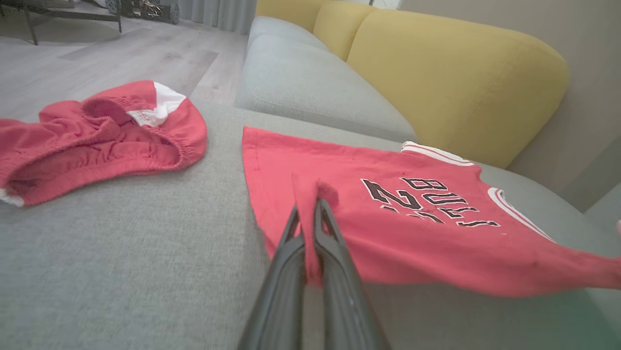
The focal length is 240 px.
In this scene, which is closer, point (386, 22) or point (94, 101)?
point (94, 101)

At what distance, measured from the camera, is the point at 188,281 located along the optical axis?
0.561 feet

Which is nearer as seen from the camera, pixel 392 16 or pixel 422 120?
pixel 422 120

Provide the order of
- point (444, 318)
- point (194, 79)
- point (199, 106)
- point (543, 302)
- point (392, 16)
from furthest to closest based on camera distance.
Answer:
point (194, 79) → point (392, 16) → point (199, 106) → point (543, 302) → point (444, 318)

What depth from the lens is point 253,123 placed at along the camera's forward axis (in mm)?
385

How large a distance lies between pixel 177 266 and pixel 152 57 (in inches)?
75.65

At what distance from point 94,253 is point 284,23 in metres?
2.588

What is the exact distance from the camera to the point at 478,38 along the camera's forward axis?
0.668 m

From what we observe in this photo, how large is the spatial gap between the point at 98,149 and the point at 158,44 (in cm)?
216.3

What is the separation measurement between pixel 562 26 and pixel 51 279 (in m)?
1.244

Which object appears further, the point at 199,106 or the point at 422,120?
the point at 422,120

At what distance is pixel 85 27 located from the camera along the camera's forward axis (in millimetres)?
1673

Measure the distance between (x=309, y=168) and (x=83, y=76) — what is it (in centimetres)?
147.3

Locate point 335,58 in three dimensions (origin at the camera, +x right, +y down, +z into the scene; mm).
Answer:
(141, -708, 1313)

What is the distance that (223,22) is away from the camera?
307.8cm

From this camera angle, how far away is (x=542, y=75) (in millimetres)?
591

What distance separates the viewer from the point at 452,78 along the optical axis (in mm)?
708

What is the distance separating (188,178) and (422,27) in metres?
1.052

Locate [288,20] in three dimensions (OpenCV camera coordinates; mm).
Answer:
(-235, -1741, 2458)

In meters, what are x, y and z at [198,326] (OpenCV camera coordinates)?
(-0.074, 0.094, 0.154)

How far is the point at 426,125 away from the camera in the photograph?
78.4 centimetres

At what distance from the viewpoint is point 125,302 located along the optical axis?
0.496 ft

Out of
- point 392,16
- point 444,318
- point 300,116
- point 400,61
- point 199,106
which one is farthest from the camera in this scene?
point 392,16
